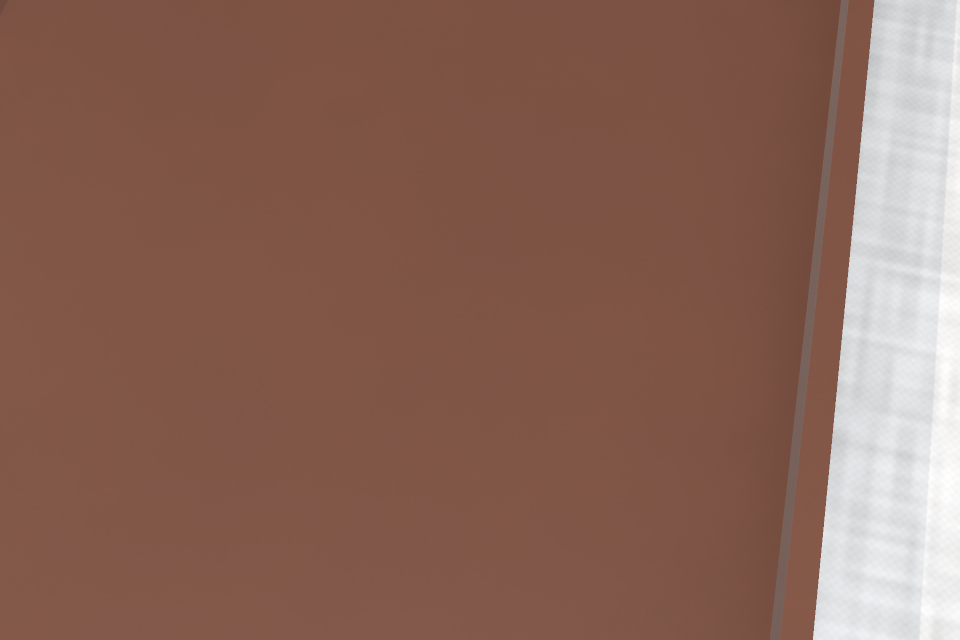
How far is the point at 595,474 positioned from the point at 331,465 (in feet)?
0.195

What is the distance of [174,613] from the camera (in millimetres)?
368

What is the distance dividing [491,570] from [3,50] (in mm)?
193

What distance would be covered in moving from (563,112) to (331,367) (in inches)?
3.86

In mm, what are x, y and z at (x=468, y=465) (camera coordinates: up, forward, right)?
(-33, 391, -3)

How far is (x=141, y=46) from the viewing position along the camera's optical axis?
45.7cm

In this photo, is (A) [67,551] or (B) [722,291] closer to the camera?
(A) [67,551]

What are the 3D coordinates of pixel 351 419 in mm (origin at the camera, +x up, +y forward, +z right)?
(-23, 396, -29)

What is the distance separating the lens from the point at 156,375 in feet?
1.313

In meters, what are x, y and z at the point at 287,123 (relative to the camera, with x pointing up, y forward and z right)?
(0.050, 0.444, -0.049)

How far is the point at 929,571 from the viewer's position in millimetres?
386

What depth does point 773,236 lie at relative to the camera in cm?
43.2

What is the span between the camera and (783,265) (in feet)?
1.401

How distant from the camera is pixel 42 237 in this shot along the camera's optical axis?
0.420m

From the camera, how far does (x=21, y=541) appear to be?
0.375 metres

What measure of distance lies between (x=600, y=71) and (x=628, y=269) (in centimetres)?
6.4

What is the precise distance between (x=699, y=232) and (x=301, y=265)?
0.323 feet

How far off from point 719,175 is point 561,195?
4.1cm

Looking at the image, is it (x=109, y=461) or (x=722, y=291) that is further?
(x=722, y=291)

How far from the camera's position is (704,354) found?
1.349 ft

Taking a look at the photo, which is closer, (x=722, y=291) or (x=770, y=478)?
(x=770, y=478)
